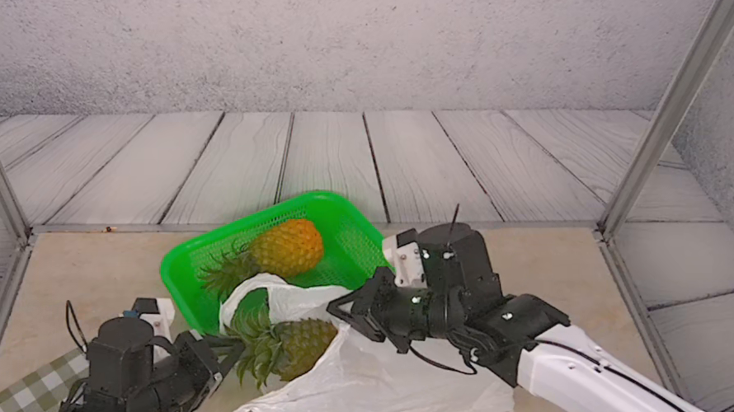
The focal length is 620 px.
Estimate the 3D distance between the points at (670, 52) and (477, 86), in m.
0.298
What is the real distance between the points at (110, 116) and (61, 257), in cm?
30.3
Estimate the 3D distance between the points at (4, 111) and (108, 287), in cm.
35.3
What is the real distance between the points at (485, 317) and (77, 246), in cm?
87.1
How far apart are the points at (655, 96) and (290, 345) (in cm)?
76.8
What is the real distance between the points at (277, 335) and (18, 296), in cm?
58.9
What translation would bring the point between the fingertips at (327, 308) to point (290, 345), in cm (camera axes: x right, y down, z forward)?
-4.7, 5.1, 2.6
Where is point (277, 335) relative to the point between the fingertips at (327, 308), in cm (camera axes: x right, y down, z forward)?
-6.5, 3.7, 1.9
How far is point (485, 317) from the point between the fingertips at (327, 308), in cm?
24.1
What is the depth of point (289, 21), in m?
0.958
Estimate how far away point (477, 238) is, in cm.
61.9
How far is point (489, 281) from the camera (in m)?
0.632
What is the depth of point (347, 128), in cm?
111.0
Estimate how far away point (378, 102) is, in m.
1.072
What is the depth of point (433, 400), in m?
0.812
